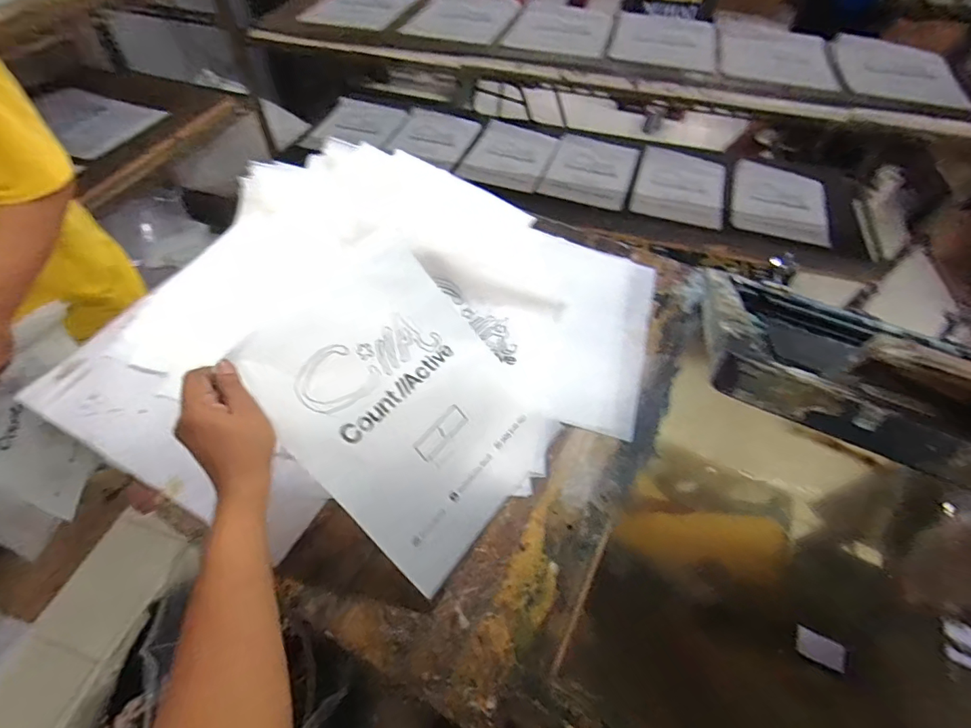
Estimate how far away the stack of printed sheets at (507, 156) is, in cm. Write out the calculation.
Edge pixels: (472, 148), (546, 169)
Physical size ≈ 27.9 cm
Size in pixels = √((546 − 472)² + (169 − 148)²) = 77 px
Focal length ≈ 460 px
Distance = focal length × physical size / size in pixels = 460 × 27.9 / 77 = 166.7 cm
